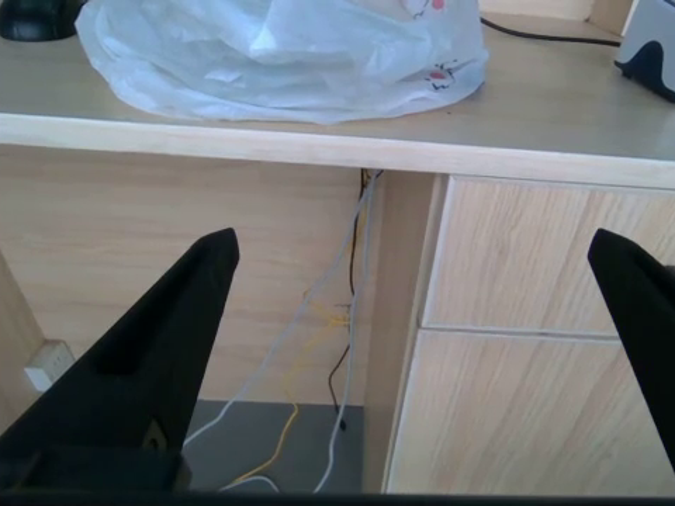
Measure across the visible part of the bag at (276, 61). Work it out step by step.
Real size ≈ 24.9 cm
Endpoints: (92, 61), (484, 61)
Size in pixels = 484 - 92 = 392 px
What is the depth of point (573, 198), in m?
0.29
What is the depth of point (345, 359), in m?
1.10
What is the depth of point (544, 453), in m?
0.47
